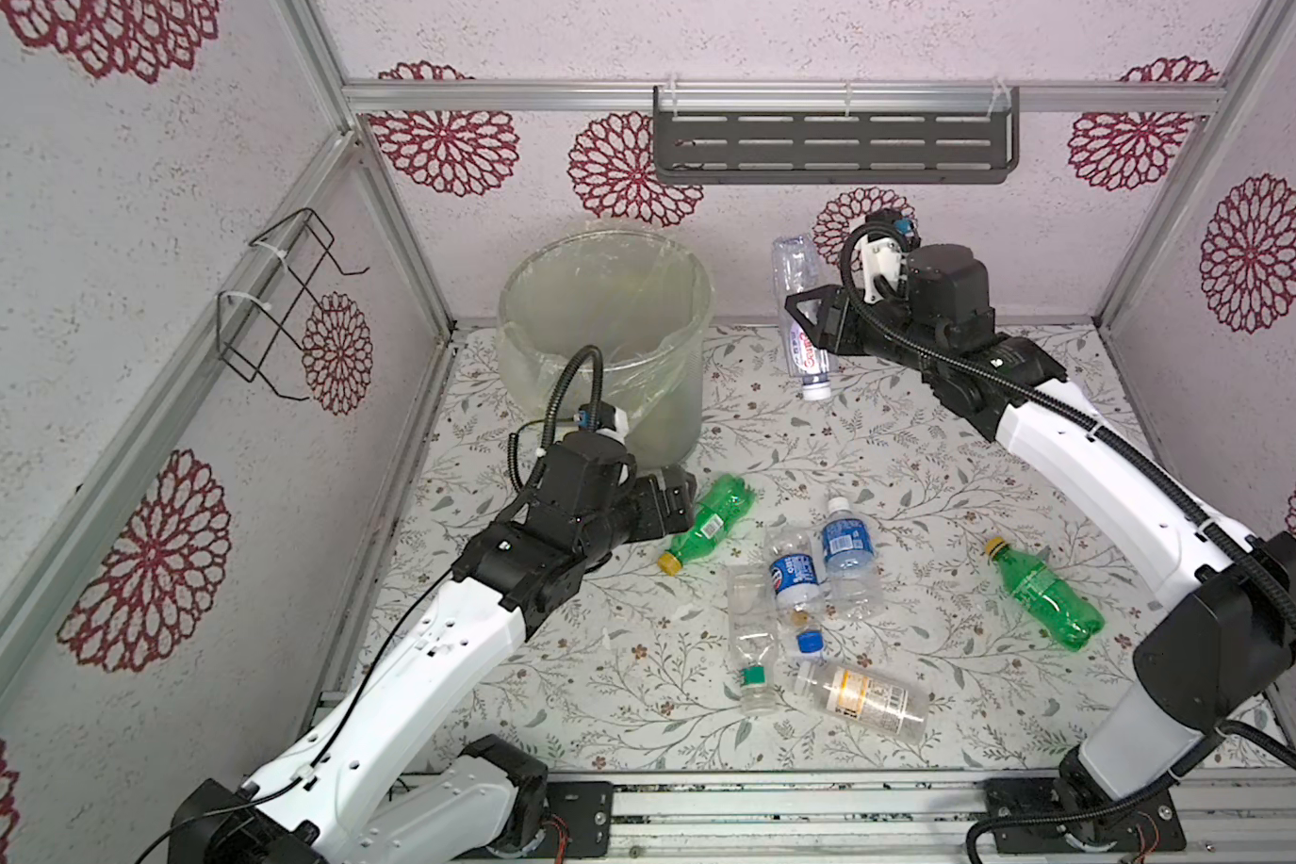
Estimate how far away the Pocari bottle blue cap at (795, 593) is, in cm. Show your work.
Endpoints: (788, 527), (802, 659)
Physical size: about 17.2 cm
Size in pixels = sqrt((802 - 788)^2 + (659 - 527)^2) = 133 px
Focal length: about 700 px
Distance from the camera = focal length * physical size / size in pixels = 700 * 17.2 / 133 = 90.5 cm
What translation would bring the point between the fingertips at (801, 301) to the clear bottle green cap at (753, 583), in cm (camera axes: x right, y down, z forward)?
-5.2, 34.3, 10.3
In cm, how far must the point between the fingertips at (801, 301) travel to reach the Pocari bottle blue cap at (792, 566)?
33.6
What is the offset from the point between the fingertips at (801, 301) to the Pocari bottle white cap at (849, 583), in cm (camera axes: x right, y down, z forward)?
7.6, 35.7, 15.5
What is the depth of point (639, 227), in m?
0.946
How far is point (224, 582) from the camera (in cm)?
75.8
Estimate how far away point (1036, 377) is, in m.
0.564
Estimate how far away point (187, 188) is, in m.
0.702
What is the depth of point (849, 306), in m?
0.680
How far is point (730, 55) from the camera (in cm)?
92.4
